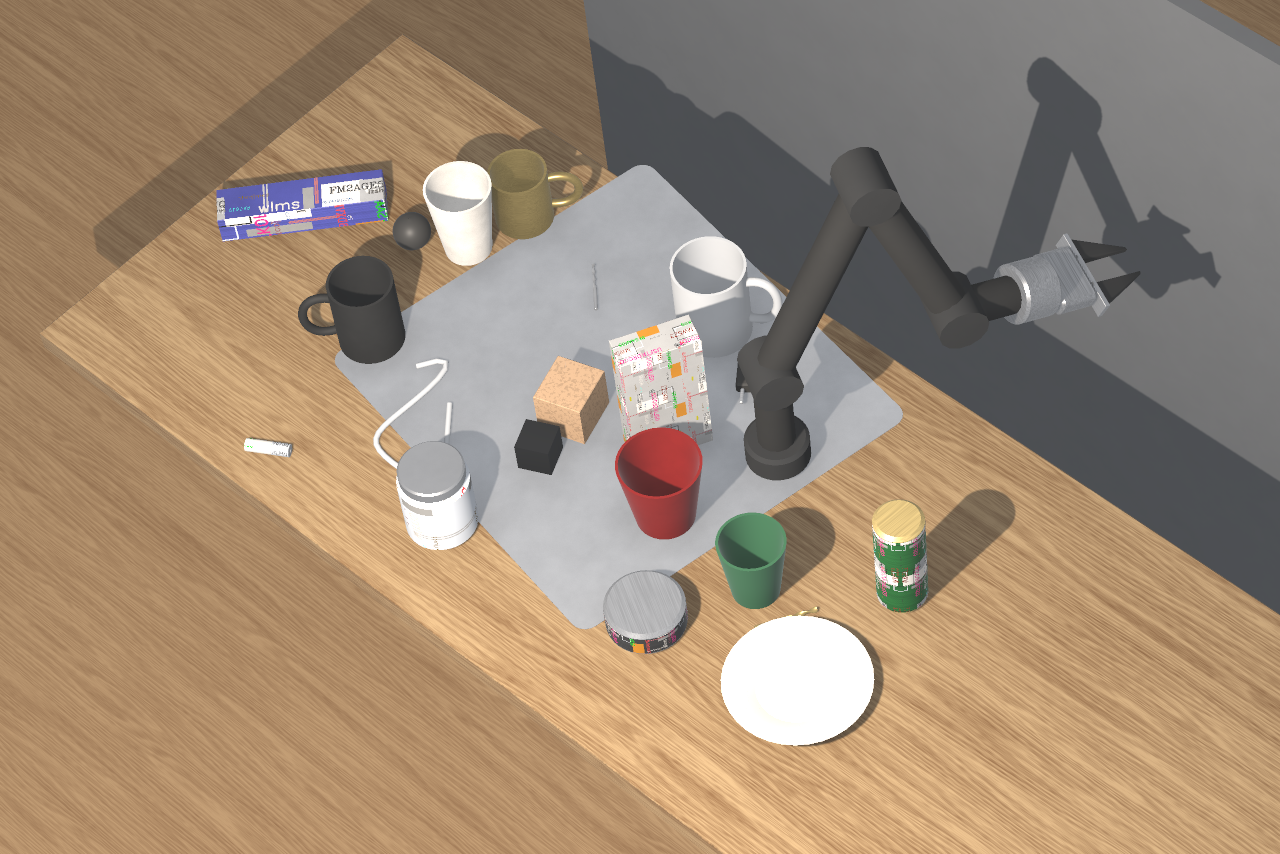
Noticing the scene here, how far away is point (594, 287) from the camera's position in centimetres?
413.1

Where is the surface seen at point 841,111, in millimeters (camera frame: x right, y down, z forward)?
(235, -368, 4385)

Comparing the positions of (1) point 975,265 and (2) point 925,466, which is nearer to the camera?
(2) point 925,466

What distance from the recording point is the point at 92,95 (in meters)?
5.556

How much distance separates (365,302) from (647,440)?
0.408 meters

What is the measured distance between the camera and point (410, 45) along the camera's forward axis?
4375 mm

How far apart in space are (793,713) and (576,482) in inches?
14.78

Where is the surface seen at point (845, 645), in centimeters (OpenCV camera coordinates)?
(20.8, 22.1, 381.3)

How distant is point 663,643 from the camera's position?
12.564 ft

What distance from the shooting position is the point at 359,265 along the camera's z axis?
4.073 metres

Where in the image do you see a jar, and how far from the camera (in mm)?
(436,495), 3863 mm

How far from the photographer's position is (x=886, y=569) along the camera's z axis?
378.6cm

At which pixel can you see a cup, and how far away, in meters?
[752,558], 3.878 meters

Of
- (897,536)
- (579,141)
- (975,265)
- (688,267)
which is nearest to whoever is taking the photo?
(897,536)

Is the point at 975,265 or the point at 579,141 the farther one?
the point at 579,141

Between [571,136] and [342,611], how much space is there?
859 millimetres

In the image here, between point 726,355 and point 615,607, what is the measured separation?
36.4 centimetres

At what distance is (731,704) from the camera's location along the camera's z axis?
3780 mm

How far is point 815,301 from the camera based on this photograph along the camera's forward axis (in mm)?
3761
